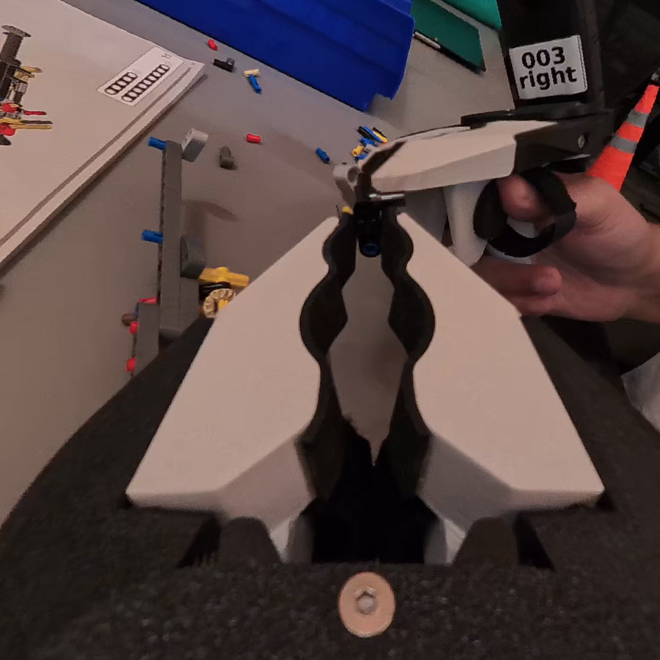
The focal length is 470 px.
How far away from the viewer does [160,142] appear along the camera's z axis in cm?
24.7

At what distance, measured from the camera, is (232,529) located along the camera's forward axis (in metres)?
0.064

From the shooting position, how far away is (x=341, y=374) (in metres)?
0.247

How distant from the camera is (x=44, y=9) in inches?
13.55

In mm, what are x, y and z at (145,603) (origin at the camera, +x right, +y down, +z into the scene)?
(-19, 28, 56)

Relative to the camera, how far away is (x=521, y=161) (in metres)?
0.174

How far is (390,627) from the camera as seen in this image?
0.053 meters

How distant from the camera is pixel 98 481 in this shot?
7.2 centimetres

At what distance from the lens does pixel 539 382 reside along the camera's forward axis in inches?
3.14

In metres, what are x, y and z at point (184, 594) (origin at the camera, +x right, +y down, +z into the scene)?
(-0.015, 0.027, 0.056)

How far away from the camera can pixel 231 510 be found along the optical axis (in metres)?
0.068
